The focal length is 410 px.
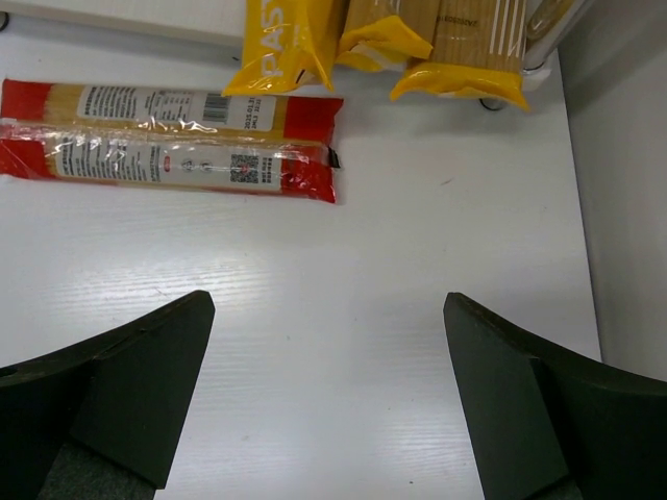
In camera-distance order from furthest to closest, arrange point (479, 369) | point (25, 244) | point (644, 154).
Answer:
point (25, 244), point (644, 154), point (479, 369)

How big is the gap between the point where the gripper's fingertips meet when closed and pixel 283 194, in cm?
21.1

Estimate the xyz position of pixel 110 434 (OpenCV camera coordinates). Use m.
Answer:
(-0.049, 0.040, 0.086)

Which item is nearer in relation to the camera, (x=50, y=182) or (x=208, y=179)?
(x=208, y=179)

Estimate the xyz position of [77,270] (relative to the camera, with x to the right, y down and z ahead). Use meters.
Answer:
(-0.229, 0.020, 0.350)

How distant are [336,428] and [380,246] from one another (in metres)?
0.156

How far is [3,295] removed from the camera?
0.349 metres

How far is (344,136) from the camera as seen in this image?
1.177 feet

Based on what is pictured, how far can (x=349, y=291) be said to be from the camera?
346mm

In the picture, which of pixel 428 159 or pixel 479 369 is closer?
pixel 479 369

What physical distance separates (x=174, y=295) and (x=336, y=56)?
231 mm

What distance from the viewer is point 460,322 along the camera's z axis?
13.0cm

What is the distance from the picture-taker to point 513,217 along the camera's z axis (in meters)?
0.351

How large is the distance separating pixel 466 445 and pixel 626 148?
0.277 meters

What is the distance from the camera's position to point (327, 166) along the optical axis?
0.338m

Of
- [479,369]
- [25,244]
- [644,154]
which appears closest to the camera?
[479,369]

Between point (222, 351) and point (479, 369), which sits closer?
point (479, 369)

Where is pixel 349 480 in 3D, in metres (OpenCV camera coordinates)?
(0.006, 0.191, 0.331)

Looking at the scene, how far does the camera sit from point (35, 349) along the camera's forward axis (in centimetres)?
34.4

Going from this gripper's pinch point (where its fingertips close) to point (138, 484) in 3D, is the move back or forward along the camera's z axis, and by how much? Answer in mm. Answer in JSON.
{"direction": "back", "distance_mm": 52}

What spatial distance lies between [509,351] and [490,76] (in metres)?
0.223

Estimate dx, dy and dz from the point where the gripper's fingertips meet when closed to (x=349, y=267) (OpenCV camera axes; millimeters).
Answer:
(12, -2, 199)

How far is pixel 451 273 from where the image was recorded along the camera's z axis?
0.347 metres

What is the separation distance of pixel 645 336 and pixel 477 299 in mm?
136

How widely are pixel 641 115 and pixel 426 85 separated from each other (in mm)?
182

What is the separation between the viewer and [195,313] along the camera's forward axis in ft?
0.435

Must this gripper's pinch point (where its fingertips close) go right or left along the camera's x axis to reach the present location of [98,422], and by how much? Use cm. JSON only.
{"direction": "left", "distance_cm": 4.3}
